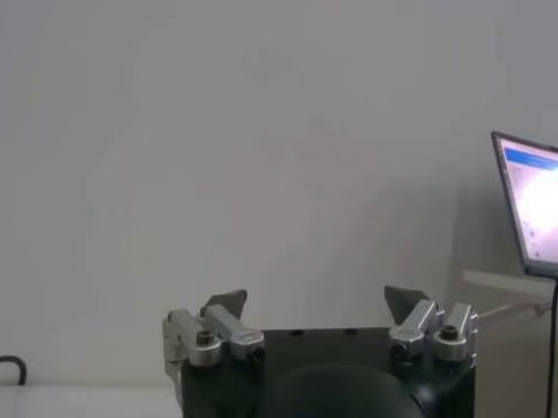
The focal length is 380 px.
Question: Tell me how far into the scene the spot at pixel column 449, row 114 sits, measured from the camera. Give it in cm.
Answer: ~69.5 cm

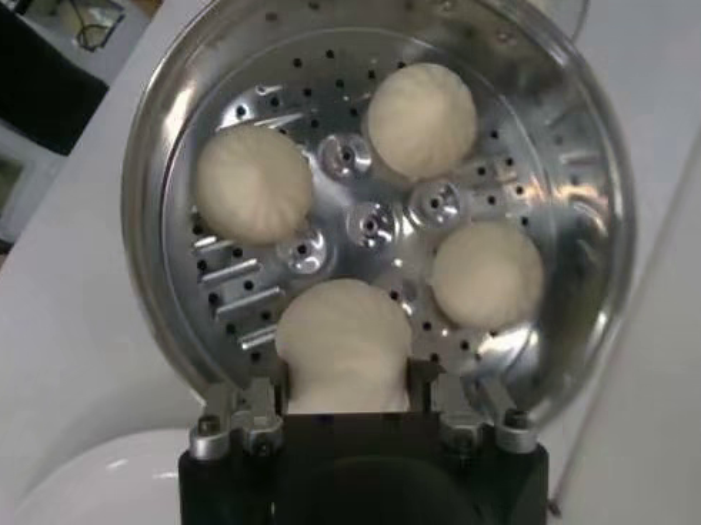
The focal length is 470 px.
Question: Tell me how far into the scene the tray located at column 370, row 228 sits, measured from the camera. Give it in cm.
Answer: ~33.6 cm

